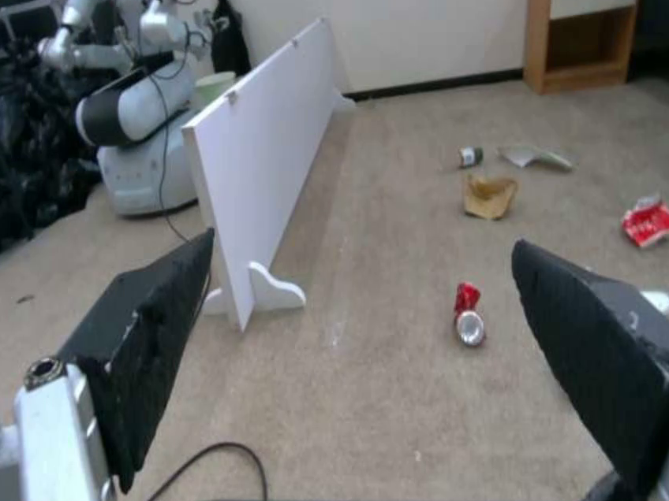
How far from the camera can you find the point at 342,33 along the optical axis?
229.4 cm

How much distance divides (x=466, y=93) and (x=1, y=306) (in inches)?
88.23

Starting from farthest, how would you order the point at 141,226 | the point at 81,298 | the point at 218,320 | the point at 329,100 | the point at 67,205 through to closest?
the point at 329,100
the point at 67,205
the point at 141,226
the point at 81,298
the point at 218,320

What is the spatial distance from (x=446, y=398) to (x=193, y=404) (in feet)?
1.755

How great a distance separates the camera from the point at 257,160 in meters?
1.095

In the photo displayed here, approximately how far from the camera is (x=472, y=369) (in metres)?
0.789

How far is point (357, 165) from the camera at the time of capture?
1672mm

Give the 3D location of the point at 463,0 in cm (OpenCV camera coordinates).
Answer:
(72.2, -105.3, 214.8)

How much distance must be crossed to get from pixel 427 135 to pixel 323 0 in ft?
3.139

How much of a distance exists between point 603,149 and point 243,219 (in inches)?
52.70

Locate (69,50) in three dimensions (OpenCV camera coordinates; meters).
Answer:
(-1.138, -0.647, 1.629)

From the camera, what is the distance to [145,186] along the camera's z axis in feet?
5.046

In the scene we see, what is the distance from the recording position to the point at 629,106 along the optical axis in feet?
5.500

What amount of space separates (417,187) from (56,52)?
154.8 cm

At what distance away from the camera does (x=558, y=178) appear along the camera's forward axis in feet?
4.324

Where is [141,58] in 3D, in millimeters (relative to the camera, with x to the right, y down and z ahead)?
(-799, -597, 1578)

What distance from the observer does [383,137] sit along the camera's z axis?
6.199 ft

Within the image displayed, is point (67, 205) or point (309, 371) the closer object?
point (309, 371)

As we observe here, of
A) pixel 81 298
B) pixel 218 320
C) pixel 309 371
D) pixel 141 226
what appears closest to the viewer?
pixel 309 371

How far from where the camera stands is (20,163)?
5.960 feet

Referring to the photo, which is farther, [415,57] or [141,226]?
[415,57]

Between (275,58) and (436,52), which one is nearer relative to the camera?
(275,58)

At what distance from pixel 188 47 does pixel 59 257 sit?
0.819 m
